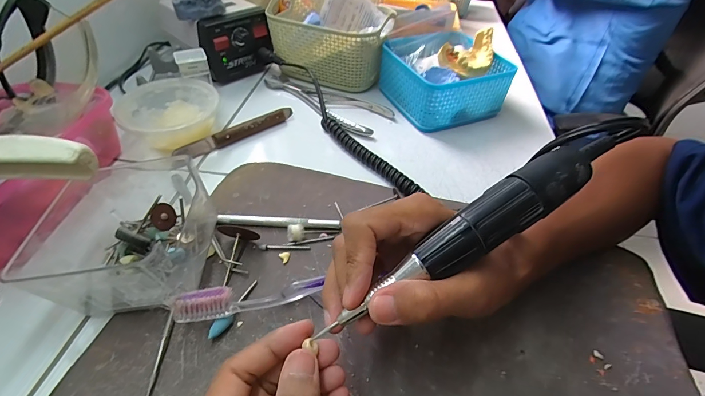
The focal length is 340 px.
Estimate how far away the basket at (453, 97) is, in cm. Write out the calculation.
Edges: (378, 75), (514, 75)
True span: about 18.0 cm
Span in pixels = 514 - 378 = 136 px
Depth = focal length * true span / span in pixels = 340 * 18.0 / 136 = 45.0 cm
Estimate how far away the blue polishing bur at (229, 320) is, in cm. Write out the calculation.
Edges: (257, 284), (208, 333)
True span: about 5.0 cm
Span in pixels = sqrt((257 - 208)^2 + (333 - 284)^2) = 69 px
Depth = focal length * true span / span in pixels = 340 * 5.0 / 69 = 24.6 cm
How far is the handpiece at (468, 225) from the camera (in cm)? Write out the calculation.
Edges: (316, 338), (604, 120)
True span: about 19.3 cm
Span in pixels = sqrt((604 - 316)^2 + (338 - 120)^2) = 361 px
Depth = focal length * true span / span in pixels = 340 * 19.3 / 361 = 18.2 cm
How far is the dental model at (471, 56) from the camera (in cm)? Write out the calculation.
Edges: (438, 53), (494, 53)
True span: about 7.3 cm
Span in pixels = 494 - 438 = 56 px
Depth = focal length * true span / span in pixels = 340 * 7.3 / 56 = 44.3 cm
